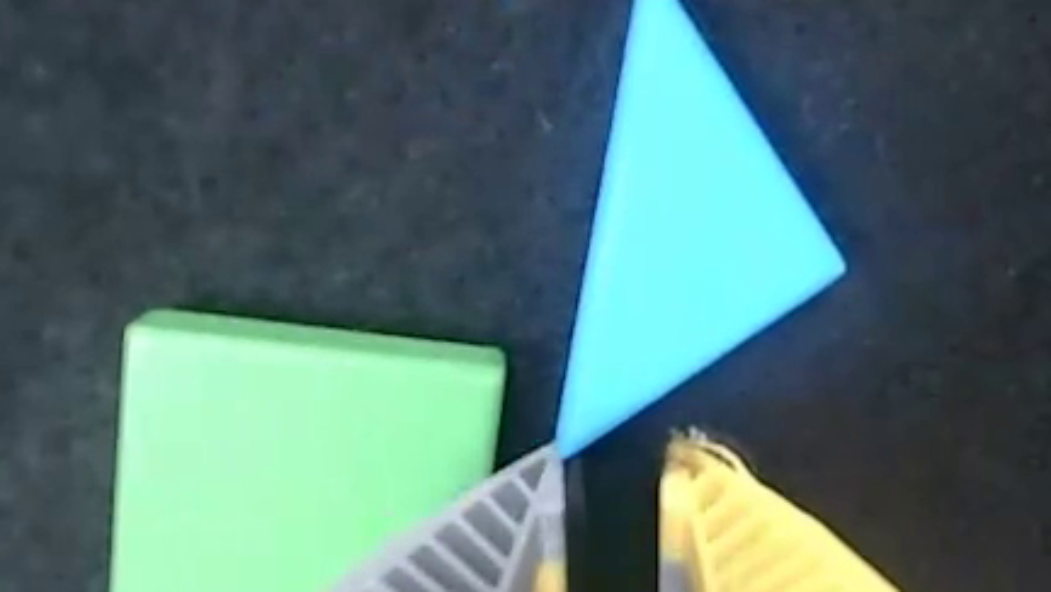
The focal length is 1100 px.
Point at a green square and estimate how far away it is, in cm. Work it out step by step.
Position in the image: (292, 481)
Edges: (116, 486), (435, 509)
Size in the image = sqrt((435 - 116)^2 + (509 - 486)^2) = 320 px
Real size: about 3.0 cm
Depth = focal length * real size / size in the image = 1100 * 3.0 / 320 = 10.3 cm
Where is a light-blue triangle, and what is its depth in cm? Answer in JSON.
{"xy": [680, 205], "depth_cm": 10.5}
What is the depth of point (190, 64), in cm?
10.5
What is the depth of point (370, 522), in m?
0.110
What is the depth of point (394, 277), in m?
0.112
